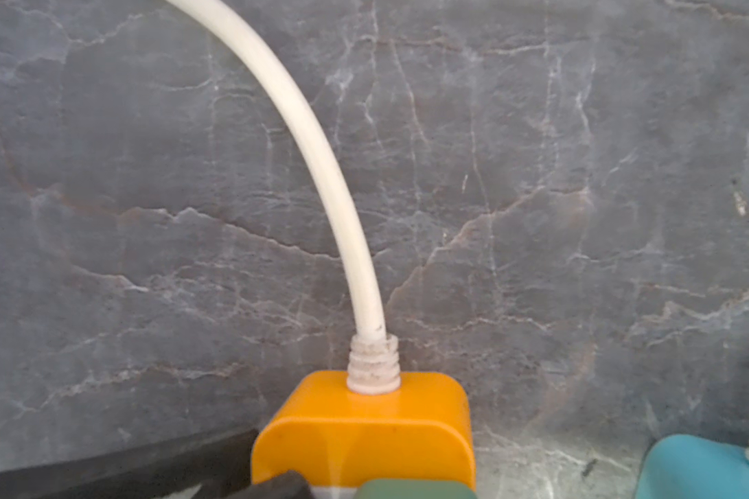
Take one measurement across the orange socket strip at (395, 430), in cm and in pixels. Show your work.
Actual size ≈ 4.5 cm
Edge pixels: (263, 430), (471, 430)
Apparent size = 471 - 263 = 208 px
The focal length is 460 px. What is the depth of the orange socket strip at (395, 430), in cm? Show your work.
Distance = focal length × actual size / apparent size = 460 × 4.5 / 208 = 10.0 cm
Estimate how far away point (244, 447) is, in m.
0.114
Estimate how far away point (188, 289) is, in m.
0.133
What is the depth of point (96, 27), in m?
0.128
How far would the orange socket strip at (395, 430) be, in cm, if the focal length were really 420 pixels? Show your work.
Distance = focal length × actual size / apparent size = 420 × 4.5 / 208 = 9.1 cm
